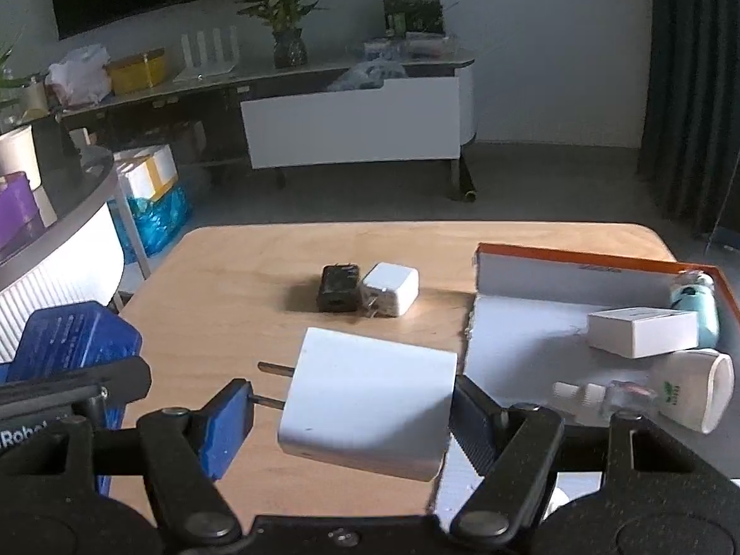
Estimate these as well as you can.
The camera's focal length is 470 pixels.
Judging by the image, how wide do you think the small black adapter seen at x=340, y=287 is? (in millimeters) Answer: Approx. 36 mm.
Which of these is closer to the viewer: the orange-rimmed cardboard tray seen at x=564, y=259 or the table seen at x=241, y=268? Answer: The orange-rimmed cardboard tray.
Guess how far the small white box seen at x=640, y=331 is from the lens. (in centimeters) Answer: Approx. 25.8 cm.
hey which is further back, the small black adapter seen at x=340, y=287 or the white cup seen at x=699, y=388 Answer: The small black adapter.
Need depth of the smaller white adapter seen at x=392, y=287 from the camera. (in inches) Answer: Approx. 15.2 in.
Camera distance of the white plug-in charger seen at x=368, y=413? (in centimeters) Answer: Approx. 11.0 cm.
